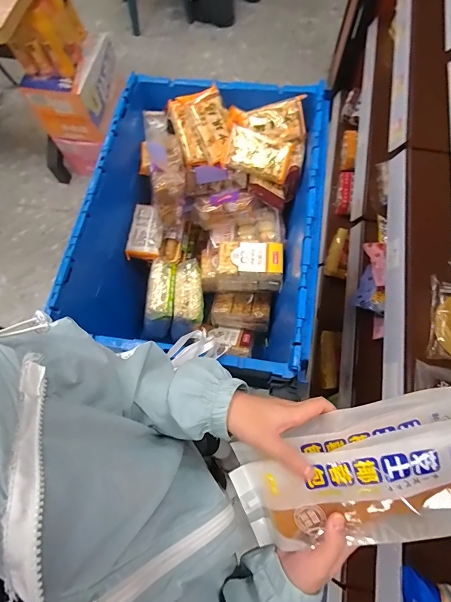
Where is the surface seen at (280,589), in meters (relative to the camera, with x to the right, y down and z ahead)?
(0.048, 0.255, 0.298)

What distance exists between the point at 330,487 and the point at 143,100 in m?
0.816

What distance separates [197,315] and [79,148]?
1.324 m

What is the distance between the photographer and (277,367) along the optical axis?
0.506 m

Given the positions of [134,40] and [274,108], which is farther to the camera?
[134,40]

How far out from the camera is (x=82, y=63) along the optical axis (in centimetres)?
135.1

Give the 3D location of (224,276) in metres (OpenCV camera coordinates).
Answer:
(-0.002, -0.049, 0.698)

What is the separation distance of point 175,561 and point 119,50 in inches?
101.69

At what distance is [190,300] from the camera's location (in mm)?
700

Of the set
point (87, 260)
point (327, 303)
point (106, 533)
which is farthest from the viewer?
point (327, 303)

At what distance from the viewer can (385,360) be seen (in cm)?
62.1

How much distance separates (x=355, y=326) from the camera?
3.042 ft

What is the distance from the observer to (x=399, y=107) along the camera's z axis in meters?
0.819

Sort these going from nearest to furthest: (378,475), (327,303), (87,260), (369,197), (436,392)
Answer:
(378,475)
(436,392)
(87,260)
(369,197)
(327,303)

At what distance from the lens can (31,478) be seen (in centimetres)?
17.7

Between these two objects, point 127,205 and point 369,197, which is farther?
point 369,197

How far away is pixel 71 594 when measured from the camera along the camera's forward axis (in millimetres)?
174

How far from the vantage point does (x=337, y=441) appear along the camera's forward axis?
0.327m

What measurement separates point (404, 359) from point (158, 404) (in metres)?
0.454

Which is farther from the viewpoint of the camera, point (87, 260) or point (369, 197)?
point (369, 197)

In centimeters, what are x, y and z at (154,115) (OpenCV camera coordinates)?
(-15.9, -41.5, 77.3)

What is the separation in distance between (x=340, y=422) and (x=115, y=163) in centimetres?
63.0

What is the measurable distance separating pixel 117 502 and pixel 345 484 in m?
0.194
